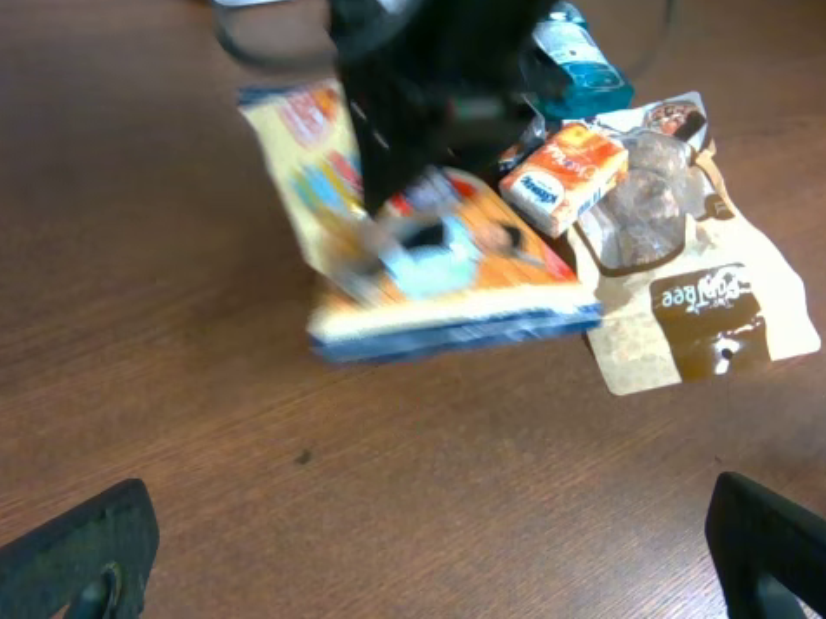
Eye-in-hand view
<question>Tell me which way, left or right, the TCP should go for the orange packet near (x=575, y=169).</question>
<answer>right</answer>
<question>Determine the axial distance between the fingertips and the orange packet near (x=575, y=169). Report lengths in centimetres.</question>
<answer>30.7 cm</answer>
